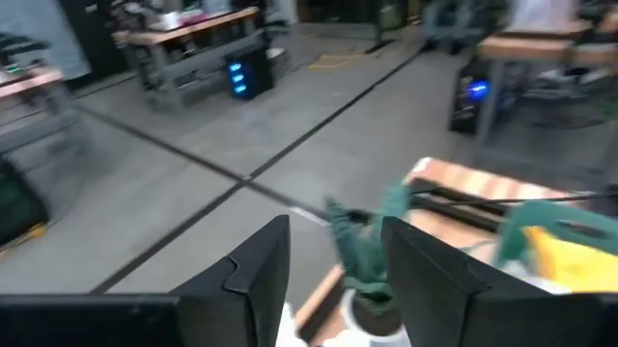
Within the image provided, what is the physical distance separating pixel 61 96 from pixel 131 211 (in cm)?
107.2

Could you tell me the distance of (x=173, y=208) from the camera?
7.270 feet

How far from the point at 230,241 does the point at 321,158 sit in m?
0.990

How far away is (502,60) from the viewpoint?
60.46 inches

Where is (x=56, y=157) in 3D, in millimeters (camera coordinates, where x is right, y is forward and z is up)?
(-2502, 3040, 186)

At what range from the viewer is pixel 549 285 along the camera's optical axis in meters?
0.387

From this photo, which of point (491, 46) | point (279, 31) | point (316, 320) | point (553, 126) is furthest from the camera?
point (279, 31)

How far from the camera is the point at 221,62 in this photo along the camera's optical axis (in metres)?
3.780

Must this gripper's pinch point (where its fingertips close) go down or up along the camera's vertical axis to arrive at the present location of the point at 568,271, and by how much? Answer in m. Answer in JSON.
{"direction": "down", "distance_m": 0.107}

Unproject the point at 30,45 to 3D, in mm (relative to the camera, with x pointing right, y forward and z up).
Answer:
(-2100, 2319, 981)

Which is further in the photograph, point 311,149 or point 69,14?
point 69,14

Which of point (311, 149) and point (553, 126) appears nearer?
point (553, 126)

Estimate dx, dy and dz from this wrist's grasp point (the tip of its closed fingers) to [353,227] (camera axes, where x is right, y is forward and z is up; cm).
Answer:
(4.4, 28.5, -4.6)

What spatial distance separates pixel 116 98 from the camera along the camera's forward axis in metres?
4.320

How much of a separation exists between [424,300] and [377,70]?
419.0 cm

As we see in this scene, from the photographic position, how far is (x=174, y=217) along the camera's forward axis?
2.136 m

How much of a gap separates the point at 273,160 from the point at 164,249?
41.77 inches

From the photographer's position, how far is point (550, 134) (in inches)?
78.13

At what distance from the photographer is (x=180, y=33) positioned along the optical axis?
2.889 m

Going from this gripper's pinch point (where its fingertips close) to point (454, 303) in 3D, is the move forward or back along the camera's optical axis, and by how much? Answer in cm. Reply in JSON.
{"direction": "back", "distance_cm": 4.7}

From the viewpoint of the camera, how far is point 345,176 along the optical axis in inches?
89.36

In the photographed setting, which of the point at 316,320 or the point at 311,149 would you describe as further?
the point at 311,149

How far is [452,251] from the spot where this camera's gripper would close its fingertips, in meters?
0.041

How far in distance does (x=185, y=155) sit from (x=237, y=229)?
1.181m

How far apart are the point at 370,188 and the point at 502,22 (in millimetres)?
1248

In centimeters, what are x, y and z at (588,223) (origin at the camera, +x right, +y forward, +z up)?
(41.7, 46.4, -7.0)

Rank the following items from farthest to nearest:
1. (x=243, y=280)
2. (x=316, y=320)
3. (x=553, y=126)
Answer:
(x=553, y=126) → (x=316, y=320) → (x=243, y=280)
